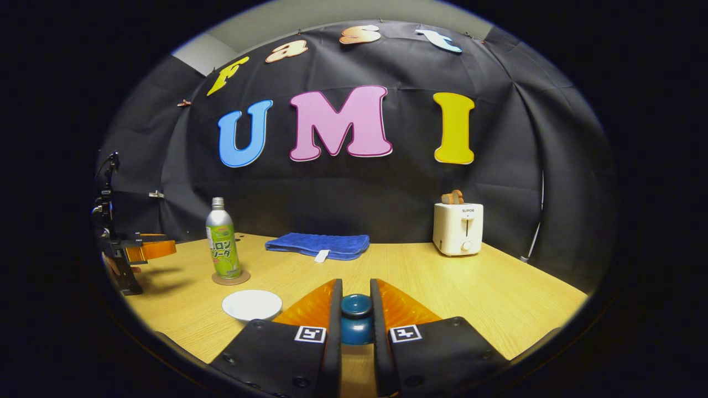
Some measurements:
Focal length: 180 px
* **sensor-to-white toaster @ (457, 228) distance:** 414 millimetres
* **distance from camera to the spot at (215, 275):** 285 millimetres
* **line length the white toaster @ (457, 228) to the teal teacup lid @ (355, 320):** 425 millimetres
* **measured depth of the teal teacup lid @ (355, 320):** 89 millimetres
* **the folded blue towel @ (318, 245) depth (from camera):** 572 millimetres
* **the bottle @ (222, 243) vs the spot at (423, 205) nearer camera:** the bottle @ (222, 243)
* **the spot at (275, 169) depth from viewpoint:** 635 millimetres
